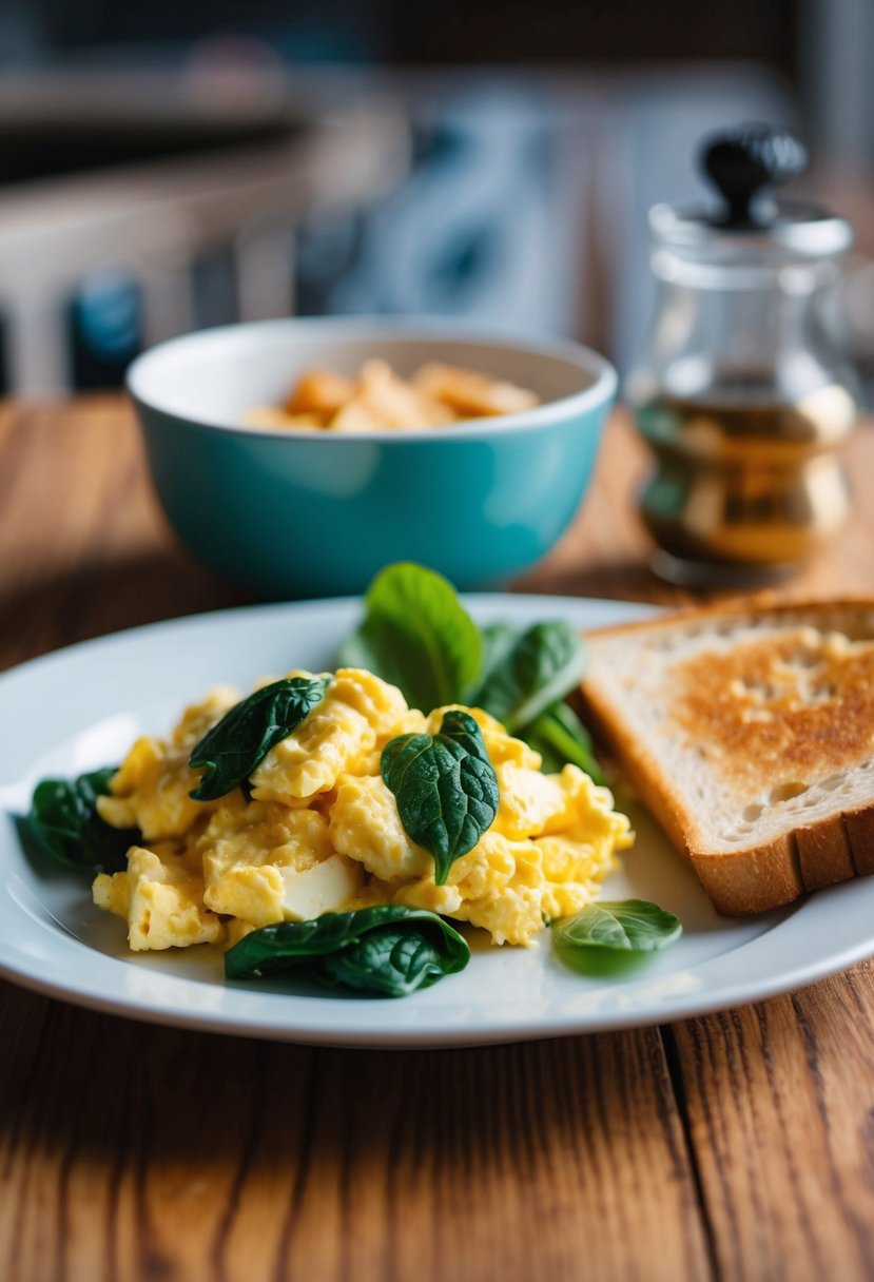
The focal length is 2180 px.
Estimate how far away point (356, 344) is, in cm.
75.2
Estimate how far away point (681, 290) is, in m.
0.713
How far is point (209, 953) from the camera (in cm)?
50.1
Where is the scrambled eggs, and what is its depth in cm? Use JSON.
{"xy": [344, 830], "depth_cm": 50.0}
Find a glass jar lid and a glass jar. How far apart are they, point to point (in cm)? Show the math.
Glass jar lid: pixel (753, 201), depth ~ 68.4 cm
Glass jar: pixel (742, 385), depth ~ 69.8 cm
Difference across the image ~ 5.6 cm
Depth difference = 69.8 - 68.4 = 1.4 cm
Total distance = sqrt(difference across the image**2 + depth difference**2) = sqrt(5.6**2 + 1.4**2) = 5.8 cm
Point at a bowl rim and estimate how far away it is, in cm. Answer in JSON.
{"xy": [393, 334], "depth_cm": 75.7}
